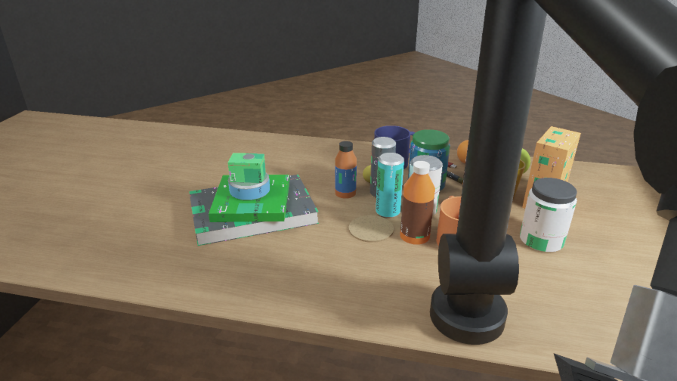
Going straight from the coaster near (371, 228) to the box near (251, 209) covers 25 centimetres.
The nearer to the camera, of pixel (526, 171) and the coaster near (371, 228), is the coaster near (371, 228).
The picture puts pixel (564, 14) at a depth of 47 centimetres.
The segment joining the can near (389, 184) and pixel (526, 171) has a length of 43 centimetres.
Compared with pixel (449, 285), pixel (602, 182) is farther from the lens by 48 centimetres.
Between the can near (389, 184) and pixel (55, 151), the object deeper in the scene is pixel (55, 151).
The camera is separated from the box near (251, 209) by 102 centimetres.
